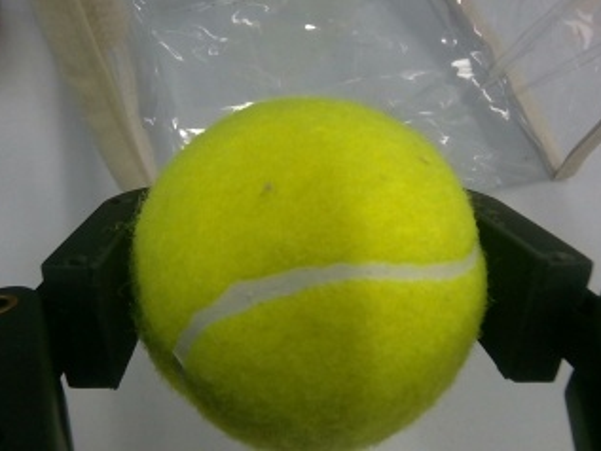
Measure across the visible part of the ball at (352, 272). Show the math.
Real size ≈ 6.2 cm
Endpoints: (133, 272), (484, 272)
Apparent size = 484 - 133 = 351 px
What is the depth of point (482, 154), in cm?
26.0
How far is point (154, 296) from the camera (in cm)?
6.8
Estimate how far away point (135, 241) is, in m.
0.077
